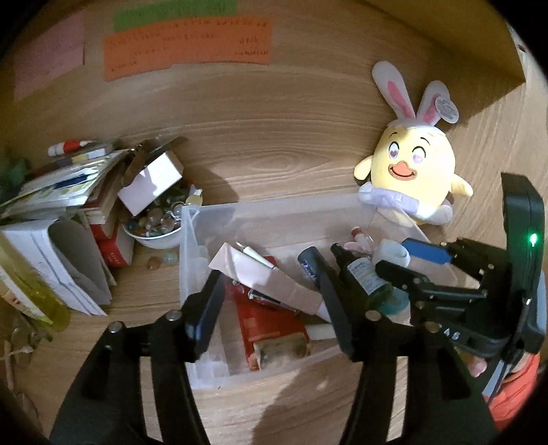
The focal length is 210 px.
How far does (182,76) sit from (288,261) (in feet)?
0.861

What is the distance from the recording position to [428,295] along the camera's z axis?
115mm

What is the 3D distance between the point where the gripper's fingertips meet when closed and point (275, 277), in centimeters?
7.7

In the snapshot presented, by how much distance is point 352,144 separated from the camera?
33.6 cm

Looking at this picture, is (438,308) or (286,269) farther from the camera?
(286,269)

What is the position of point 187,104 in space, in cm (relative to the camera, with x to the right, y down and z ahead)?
(-10.5, -14.4, 21.4)

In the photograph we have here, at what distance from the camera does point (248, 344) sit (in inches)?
5.89

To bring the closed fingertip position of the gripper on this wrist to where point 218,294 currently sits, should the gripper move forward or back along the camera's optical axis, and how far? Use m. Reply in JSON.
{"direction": "back", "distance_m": 0.025}

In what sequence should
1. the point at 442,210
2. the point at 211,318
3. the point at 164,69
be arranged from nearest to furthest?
the point at 211,318 < the point at 164,69 < the point at 442,210

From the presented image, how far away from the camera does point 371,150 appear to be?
1.174ft

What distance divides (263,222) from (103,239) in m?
0.184

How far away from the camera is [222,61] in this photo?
0.630 ft

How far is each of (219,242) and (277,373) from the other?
16.4 centimetres

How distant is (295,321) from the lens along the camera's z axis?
0.174 m

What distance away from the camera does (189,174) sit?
277 millimetres

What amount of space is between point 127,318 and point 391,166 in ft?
1.343

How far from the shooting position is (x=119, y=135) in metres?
0.199

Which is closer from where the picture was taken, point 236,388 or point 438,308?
point 438,308

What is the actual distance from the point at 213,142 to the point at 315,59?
0.605 ft

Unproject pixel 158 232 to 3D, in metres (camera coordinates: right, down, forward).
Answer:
(-0.124, 0.012, 0.201)

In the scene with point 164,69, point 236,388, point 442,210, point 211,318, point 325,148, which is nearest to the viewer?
point 211,318

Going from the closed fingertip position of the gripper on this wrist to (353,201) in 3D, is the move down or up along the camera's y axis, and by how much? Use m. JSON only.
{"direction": "up", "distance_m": 0.061}

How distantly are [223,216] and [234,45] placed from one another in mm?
207

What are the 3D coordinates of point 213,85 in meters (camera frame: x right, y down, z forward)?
(-0.073, -0.165, 0.210)

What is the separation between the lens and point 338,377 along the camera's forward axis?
6.06 inches

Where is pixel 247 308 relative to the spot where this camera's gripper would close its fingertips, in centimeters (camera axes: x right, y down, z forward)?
(-2.4, 4.7, 5.4)
